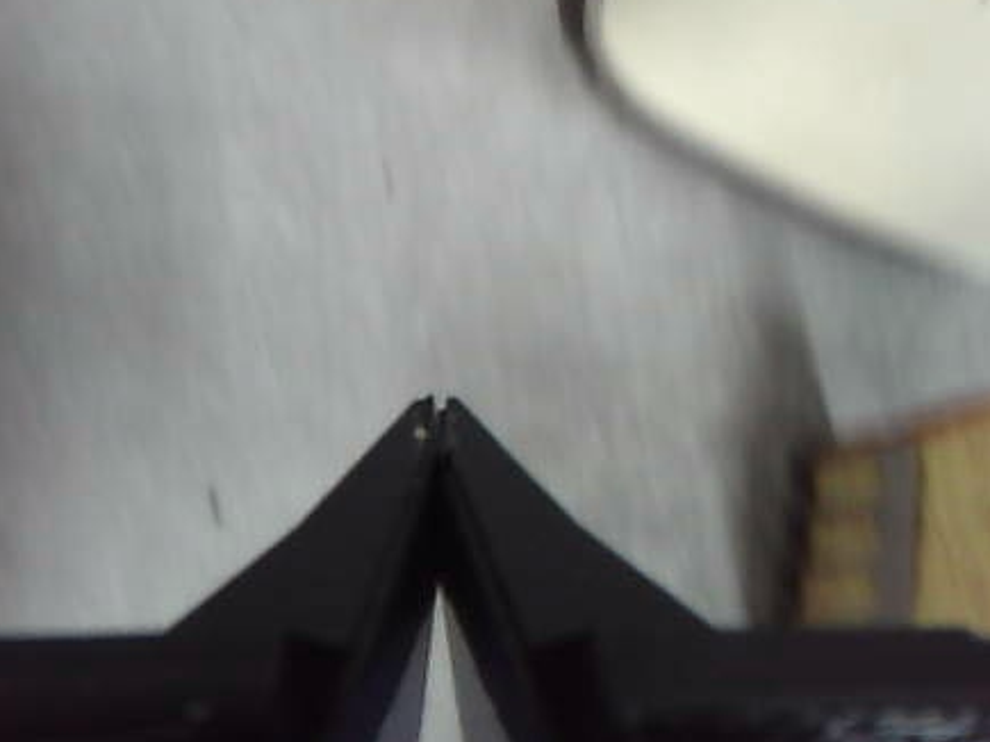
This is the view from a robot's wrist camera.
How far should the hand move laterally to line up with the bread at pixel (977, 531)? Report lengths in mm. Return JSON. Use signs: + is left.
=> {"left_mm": -167}
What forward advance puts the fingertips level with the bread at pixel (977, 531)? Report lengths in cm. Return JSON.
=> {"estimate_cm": 16.4}
